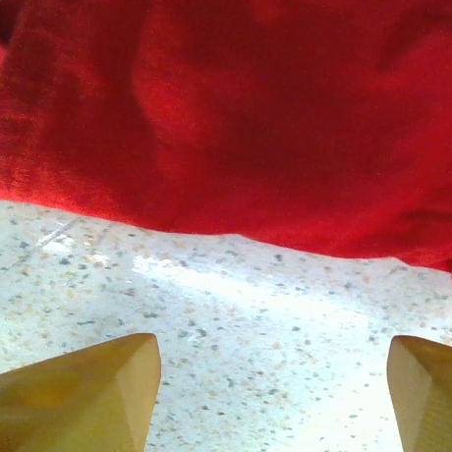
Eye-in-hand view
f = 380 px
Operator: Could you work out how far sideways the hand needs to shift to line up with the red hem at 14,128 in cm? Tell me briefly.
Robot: Looks like 6.1 cm to the left.
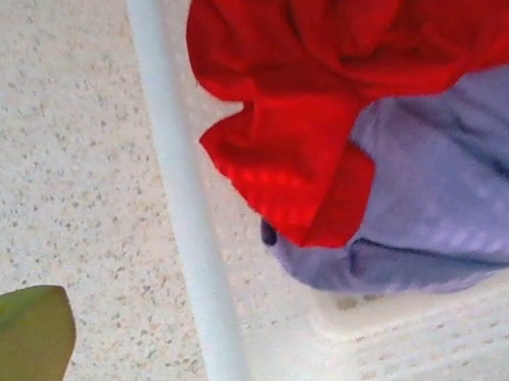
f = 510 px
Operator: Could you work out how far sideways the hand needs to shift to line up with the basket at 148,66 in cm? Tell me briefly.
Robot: Looks like 7.1 cm to the left.
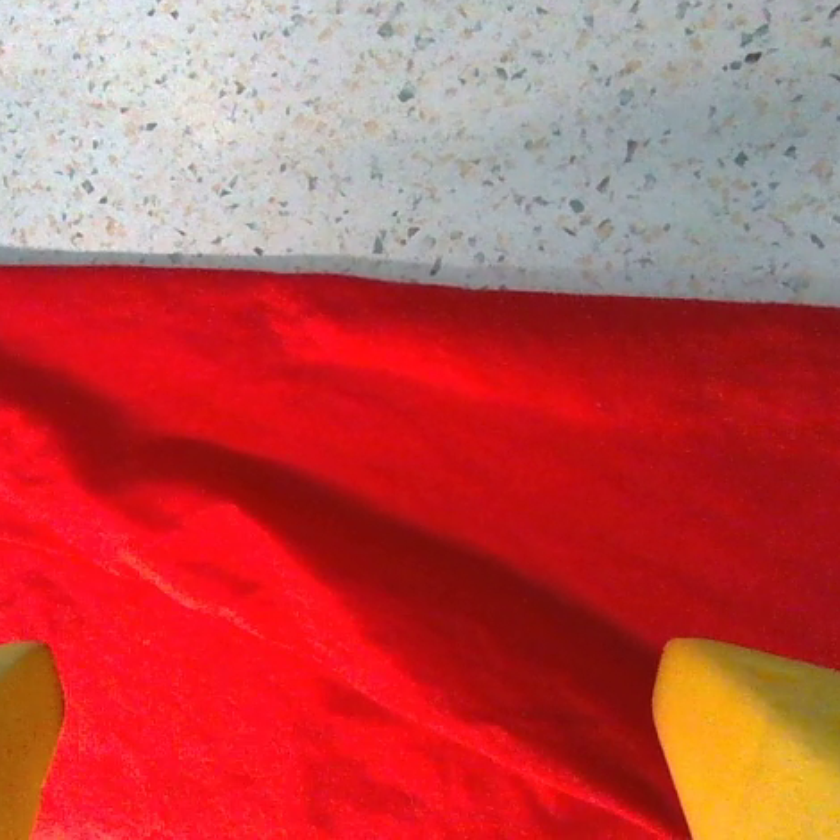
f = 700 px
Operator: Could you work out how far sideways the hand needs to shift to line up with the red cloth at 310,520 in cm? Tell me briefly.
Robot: Looks like 1.1 cm to the left.
